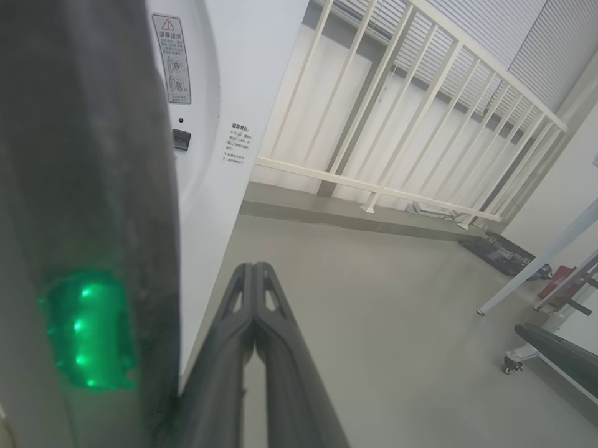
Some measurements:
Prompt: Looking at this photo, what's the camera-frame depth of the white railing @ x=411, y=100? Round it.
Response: 60 inches

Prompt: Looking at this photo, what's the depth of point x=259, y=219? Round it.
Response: 53 inches

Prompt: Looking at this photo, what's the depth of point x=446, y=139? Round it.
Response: 70 inches

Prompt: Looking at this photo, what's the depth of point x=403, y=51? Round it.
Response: 53 inches

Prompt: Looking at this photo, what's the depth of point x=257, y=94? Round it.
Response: 13 inches

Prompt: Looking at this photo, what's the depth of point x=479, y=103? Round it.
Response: 68 inches

